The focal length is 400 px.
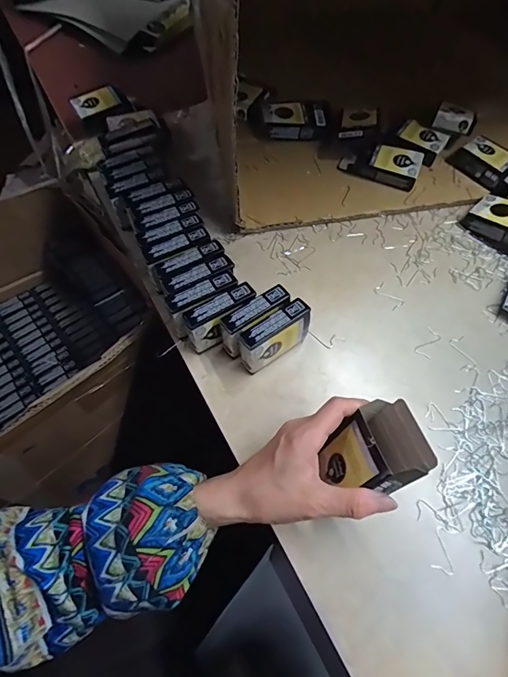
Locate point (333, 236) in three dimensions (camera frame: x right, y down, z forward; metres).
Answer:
(0.098, -0.127, 0.491)

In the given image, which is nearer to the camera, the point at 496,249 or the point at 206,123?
the point at 496,249

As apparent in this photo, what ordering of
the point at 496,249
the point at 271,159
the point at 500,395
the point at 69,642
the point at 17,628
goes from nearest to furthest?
1. the point at 17,628
2. the point at 69,642
3. the point at 500,395
4. the point at 496,249
5. the point at 271,159

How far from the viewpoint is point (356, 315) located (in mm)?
439

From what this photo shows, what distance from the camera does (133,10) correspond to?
911mm

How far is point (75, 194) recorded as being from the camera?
22.66 inches

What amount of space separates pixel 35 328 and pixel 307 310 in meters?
0.551

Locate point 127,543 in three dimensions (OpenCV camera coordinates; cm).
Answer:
(-9.1, 14.8, 28.6)

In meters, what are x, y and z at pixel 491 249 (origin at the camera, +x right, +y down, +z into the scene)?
(0.290, -0.108, 0.483)

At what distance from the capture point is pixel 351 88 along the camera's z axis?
736 millimetres

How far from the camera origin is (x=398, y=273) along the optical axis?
465 millimetres

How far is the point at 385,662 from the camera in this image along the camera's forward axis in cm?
29.7

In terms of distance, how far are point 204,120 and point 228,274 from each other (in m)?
0.296

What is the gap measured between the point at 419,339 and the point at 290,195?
0.798 ft

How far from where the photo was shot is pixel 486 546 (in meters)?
0.334

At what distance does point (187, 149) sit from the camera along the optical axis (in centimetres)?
55.3

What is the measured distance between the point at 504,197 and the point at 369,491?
16.58 inches

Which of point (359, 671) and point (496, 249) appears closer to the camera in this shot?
point (359, 671)

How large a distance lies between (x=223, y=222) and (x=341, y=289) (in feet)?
0.602

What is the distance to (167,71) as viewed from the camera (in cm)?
67.8

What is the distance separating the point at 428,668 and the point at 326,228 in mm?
434

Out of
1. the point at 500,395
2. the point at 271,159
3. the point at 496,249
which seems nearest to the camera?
the point at 500,395

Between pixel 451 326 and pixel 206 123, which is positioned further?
pixel 206 123
